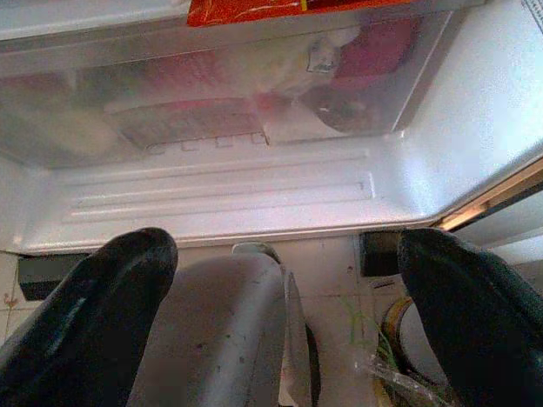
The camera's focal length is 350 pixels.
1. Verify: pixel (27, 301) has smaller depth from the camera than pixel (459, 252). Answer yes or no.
No.
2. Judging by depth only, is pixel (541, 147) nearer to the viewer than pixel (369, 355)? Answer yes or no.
Yes.
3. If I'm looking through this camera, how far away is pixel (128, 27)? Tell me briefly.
Depth: 0.272 m.
